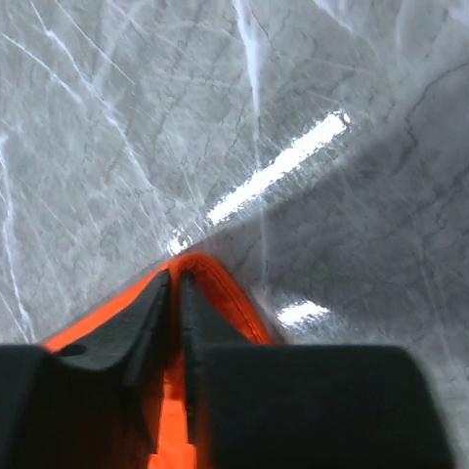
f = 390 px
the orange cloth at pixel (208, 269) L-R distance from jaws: 0.013 m to the right
